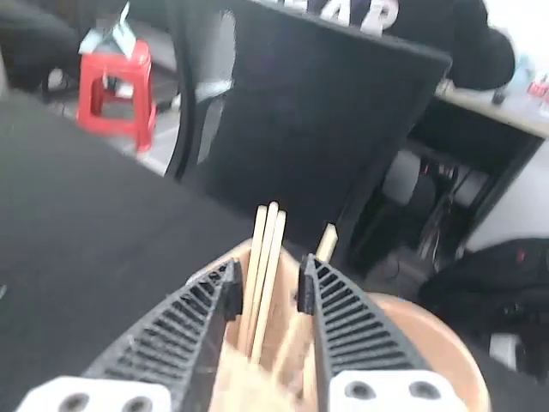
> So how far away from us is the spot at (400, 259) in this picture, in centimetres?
158.4 centimetres
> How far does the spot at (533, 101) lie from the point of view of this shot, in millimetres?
1396 millimetres
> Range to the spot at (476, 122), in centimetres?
146.0 centimetres
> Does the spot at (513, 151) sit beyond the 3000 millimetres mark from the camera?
nope
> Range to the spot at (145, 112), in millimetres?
1573 millimetres
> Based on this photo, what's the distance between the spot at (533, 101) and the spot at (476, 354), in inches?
52.7 inches
